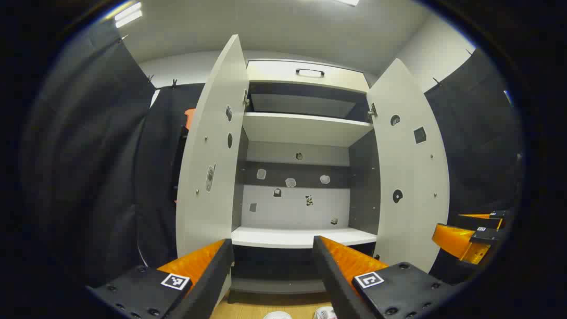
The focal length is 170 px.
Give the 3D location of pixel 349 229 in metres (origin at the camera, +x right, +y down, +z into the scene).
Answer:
(0.274, 0.319, 0.590)

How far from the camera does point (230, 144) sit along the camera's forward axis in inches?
15.47

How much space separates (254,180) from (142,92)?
1.12m

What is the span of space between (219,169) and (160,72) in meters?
1.88

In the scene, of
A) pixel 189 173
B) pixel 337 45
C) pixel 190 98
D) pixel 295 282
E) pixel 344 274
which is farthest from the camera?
pixel 337 45

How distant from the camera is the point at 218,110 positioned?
11.62 inches

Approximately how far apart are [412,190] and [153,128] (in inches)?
52.08

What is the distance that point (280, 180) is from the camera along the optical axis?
26.97 inches

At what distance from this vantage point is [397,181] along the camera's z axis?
0.37 metres

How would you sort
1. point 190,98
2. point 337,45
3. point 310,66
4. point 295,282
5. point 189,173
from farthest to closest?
point 337,45
point 190,98
point 310,66
point 295,282
point 189,173

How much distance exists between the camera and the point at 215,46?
149.6 cm

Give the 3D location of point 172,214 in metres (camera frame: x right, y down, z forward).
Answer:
(-0.679, 0.379, 0.805)

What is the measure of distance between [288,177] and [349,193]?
0.939 ft

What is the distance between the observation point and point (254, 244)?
15.73 inches

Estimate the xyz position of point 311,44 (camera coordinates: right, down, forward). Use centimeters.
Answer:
(39.0, -168.7, 164.6)

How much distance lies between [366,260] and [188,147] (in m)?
0.25

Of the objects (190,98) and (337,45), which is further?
(337,45)

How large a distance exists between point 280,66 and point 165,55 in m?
2.11

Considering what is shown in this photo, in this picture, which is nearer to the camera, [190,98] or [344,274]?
[344,274]

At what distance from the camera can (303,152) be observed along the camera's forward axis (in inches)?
27.90

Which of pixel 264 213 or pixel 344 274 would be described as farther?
pixel 264 213

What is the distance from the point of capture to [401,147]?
36.4 cm

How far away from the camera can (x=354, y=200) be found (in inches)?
24.63
